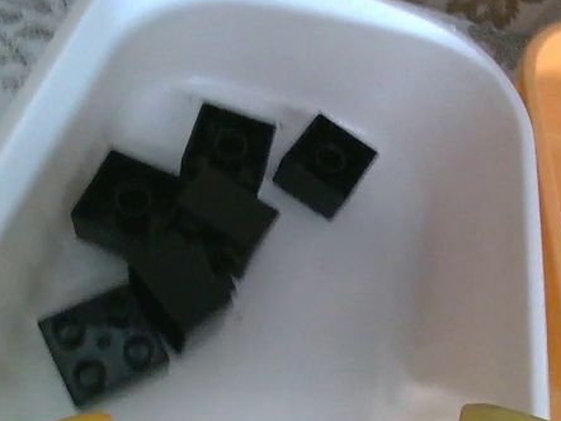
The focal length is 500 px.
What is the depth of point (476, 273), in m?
0.180
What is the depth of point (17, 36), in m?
0.222
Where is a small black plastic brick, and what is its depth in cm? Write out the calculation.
Position in the image: (328, 160)
Opposite edges: (299, 201), (347, 132)
Span in pixels = √((347 − 299)² + (201 − 132)²) = 84 px
Real span ≈ 3.5 cm
Depth = focal length × real span ÷ span in pixels = 500 × 3.5 ÷ 84 = 20.8 cm
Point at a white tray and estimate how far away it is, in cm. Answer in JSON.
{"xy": [378, 318], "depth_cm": 20.4}
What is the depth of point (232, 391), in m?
0.180
